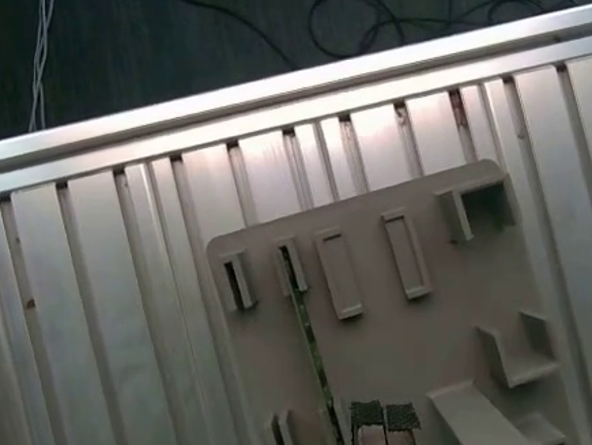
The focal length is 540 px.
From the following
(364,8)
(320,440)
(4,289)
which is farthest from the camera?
(364,8)

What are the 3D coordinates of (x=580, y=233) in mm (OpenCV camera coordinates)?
(200, 8, 361)

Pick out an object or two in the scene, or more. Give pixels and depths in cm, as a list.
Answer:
- slotted ram [313, 354]: 34.9 cm

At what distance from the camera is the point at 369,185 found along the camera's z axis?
0.370 metres

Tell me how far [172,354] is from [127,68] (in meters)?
1.003

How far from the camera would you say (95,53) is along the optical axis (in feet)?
4.070

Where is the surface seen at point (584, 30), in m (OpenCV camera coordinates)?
(0.207, -0.138, 0.367)

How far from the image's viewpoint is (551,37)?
37.0 centimetres

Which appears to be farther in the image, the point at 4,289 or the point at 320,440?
the point at 4,289

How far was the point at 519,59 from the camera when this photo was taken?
0.367 m

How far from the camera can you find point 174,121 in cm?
38.2

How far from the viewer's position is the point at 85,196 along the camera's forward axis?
0.383 m

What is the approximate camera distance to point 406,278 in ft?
1.153

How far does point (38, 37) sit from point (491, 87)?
1179 mm

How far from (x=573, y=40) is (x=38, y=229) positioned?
0.396 meters

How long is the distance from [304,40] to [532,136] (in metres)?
0.929

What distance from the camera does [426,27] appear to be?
1.203 m

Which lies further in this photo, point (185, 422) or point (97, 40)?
point (97, 40)
